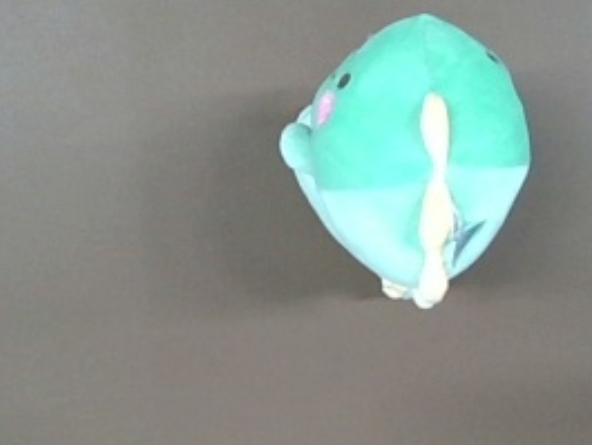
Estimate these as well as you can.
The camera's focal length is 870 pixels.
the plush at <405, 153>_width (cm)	11
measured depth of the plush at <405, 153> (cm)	38
